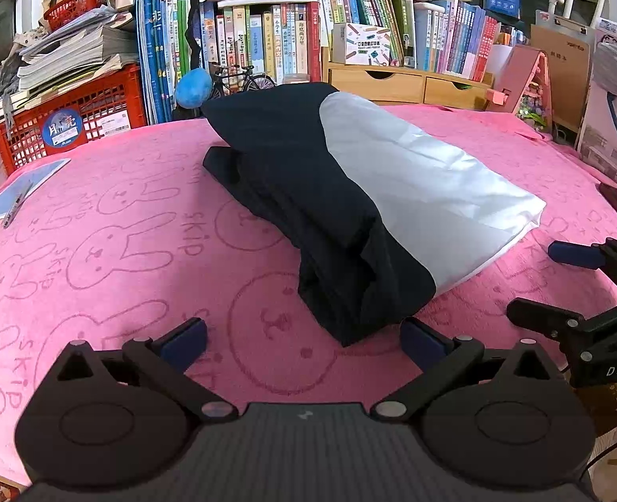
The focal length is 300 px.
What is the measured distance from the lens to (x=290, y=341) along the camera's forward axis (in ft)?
0.469

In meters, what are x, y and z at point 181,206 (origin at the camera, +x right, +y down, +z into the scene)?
(-0.110, -0.039, 0.239)

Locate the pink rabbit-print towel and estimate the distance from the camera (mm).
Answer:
(107, 239), 204 mm

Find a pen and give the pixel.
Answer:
[22,193]

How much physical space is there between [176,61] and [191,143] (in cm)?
21.8

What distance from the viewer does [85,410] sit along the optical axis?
4.6 cm

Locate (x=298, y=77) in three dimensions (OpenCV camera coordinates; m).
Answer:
(-0.020, -0.349, 0.525)

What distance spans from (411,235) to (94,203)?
301 millimetres

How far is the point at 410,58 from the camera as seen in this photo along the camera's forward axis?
0.570 m

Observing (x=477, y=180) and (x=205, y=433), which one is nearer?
(x=205, y=433)

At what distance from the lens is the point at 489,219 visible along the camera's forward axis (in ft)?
0.581

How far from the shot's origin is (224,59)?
46.7 cm

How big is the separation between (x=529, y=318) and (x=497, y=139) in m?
0.469

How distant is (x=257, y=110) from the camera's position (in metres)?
0.221

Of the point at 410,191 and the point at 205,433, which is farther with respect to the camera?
the point at 410,191

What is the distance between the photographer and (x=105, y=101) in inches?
15.43

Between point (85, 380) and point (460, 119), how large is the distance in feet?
2.251

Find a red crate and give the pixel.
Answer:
[68, 120]

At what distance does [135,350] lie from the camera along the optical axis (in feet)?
0.259

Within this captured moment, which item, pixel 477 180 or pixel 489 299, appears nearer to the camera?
pixel 489 299
